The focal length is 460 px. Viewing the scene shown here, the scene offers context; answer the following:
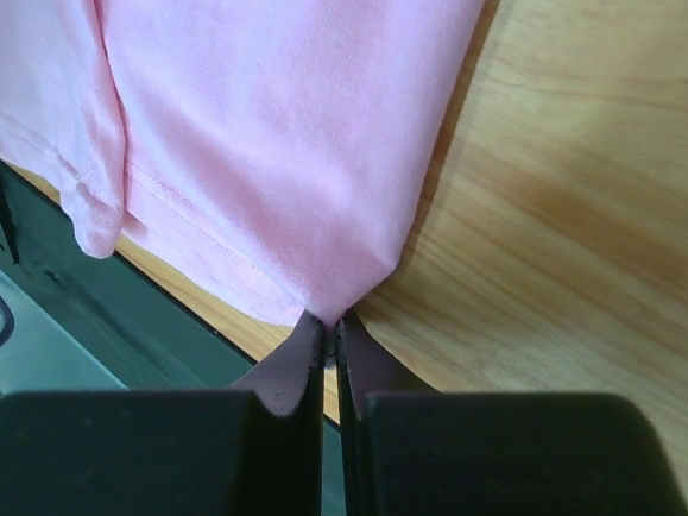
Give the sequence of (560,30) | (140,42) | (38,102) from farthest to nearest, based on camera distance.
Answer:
(38,102) > (140,42) > (560,30)

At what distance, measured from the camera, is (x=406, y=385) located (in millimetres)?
82

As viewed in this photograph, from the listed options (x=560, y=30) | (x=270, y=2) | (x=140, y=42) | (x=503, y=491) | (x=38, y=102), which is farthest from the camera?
(x=38, y=102)

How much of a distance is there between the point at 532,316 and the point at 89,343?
11.52 inches

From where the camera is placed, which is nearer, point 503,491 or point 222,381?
point 503,491

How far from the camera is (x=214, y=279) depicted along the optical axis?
169 millimetres

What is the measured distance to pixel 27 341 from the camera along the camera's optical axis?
41.7 cm

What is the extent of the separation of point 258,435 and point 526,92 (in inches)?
3.16

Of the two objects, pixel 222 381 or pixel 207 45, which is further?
pixel 222 381

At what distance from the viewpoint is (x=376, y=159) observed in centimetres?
11.0

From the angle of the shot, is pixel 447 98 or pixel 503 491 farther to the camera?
pixel 447 98

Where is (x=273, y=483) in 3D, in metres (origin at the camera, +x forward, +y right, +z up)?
(0.048, -0.007, -0.023)

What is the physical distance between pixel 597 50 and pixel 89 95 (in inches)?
6.48

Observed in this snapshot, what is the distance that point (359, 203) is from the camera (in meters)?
0.119

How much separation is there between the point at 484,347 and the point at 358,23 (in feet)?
0.282

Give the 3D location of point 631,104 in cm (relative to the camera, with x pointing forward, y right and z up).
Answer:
(8.0, 5.0, 2.7)

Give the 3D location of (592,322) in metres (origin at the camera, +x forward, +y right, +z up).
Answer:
(0.103, 0.055, -0.014)

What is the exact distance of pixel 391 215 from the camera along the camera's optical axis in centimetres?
11.5

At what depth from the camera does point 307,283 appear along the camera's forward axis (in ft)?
0.448

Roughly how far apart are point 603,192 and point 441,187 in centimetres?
3.4

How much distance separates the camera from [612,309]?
0.324ft

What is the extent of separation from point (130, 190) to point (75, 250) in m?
0.096

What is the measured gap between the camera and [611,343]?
0.336 ft
